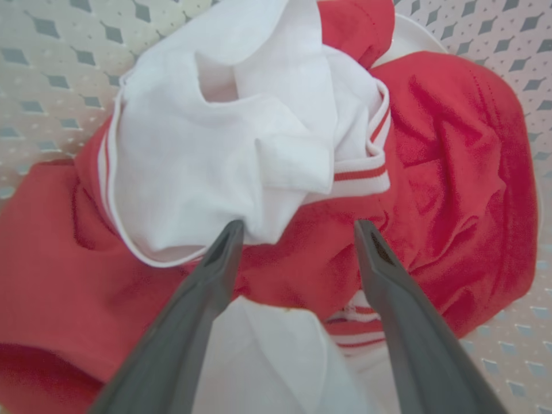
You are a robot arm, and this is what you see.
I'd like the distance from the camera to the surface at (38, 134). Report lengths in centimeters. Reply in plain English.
The surface at (38, 134) sits about 10.5 cm away.
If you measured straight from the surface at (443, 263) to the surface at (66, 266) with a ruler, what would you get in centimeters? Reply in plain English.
The distance is about 16.1 cm.
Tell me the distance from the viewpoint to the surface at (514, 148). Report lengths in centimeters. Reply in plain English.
13.5 cm from the camera.
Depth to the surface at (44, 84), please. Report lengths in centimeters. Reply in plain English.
Somewhere near 9.4 cm.
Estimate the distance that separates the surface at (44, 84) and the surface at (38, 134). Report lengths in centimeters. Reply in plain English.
They're about 2.1 cm apart.
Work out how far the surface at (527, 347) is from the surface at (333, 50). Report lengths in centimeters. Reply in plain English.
It's about 15.9 cm.
